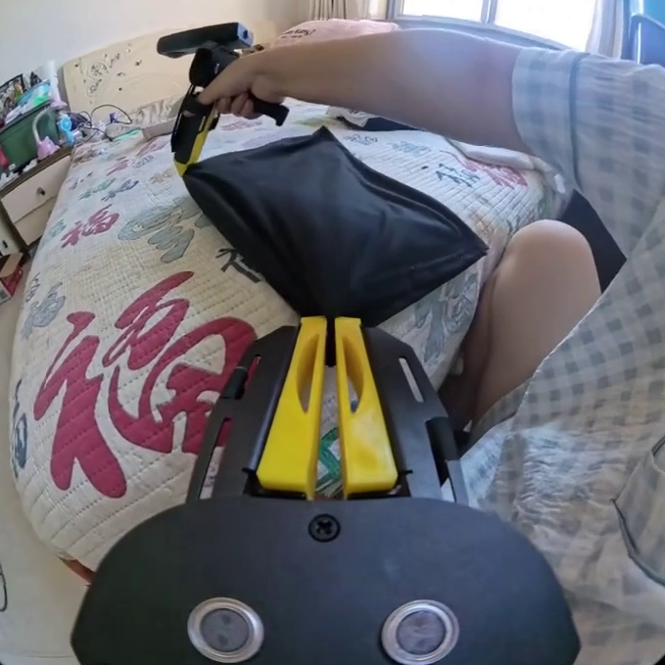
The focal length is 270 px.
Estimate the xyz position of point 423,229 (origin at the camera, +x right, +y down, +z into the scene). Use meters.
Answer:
(0.101, -0.112, 0.278)

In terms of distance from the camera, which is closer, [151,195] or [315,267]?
[315,267]

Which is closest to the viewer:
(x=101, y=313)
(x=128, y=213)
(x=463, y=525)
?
(x=463, y=525)

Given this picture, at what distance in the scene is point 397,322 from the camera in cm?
24.7

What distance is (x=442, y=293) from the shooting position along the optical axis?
29.0 cm

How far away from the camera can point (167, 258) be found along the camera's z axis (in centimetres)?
26.1

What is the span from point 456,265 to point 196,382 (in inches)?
11.05

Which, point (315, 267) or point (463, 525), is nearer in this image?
point (463, 525)

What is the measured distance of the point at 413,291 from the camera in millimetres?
254

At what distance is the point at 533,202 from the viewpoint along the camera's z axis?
0.452 m

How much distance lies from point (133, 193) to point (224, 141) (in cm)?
28.0

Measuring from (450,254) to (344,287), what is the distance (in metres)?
0.147

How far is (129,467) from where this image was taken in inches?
5.15

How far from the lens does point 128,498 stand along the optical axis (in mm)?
123

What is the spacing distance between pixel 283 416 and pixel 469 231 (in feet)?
1.071

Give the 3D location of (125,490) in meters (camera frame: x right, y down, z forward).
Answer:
(-0.126, 0.099, 0.124)

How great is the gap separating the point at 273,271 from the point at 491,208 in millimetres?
362

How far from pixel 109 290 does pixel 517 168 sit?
806 mm

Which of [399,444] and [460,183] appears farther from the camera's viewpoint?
[460,183]

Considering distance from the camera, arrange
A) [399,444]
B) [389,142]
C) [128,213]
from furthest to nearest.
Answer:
[389,142] → [128,213] → [399,444]

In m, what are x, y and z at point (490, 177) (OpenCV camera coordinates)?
(0.311, -0.298, 0.429)

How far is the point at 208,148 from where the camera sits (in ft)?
1.639

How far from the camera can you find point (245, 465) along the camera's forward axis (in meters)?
0.065
